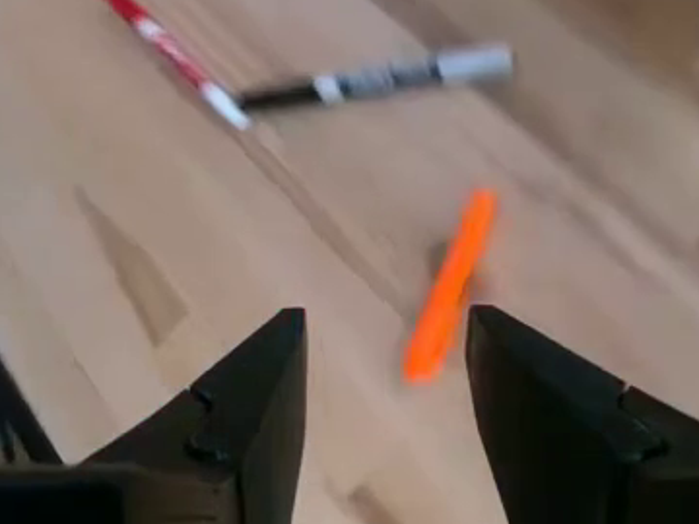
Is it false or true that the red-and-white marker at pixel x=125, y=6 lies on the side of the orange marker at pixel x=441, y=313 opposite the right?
true
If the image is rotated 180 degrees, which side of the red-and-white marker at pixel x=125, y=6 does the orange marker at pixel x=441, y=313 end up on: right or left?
left
